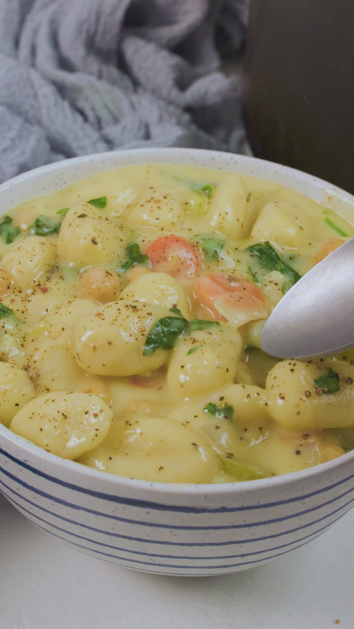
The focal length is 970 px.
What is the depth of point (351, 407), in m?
0.245
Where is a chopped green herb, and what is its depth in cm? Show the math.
Position in the image: (172, 331)
Edges: (145, 343), (217, 320)
Apparent size = √((217 - 145)² + (343 - 320)²) = 76 px
Real size ≈ 2.0 cm
Depth = focal length × real size / apparent size = 970 × 2.0 / 76 = 25.5 cm
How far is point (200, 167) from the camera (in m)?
0.343
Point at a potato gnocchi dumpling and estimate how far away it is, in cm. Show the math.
Position in the image: (155, 451)
Edges: (82, 456), (216, 458)
Apparent size = √((216 - 82)² + (458 - 456)²) = 134 px
Real size ≈ 3.2 cm
Depth = focal length × real size / apparent size = 970 × 3.2 / 134 = 23.2 cm
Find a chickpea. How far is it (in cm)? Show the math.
Position in the image: (99, 284)
Edges: (78, 282), (119, 287)
Apparent size = √((119 - 78)² + (287 - 282)²) = 41 px
Real size ≈ 1.2 cm
Depth = focal length × real size / apparent size = 970 × 1.2 / 41 = 28.4 cm
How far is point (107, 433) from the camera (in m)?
0.240
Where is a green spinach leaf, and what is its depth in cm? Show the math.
Position in the image: (273, 261)
Edges: (251, 244), (297, 281)
Apparent size = √((297 - 251)² + (281 - 244)²) = 59 px
Real size ≈ 1.8 cm
Depth = focal length × real size / apparent size = 970 × 1.8 / 59 = 29.6 cm
